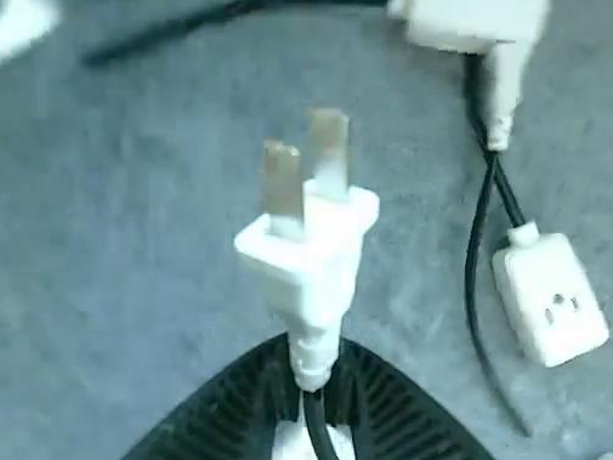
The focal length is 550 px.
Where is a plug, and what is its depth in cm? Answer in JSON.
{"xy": [555, 316], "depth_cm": 22.0}
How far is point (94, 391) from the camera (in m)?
0.236
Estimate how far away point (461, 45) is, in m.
0.212
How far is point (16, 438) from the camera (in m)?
0.237
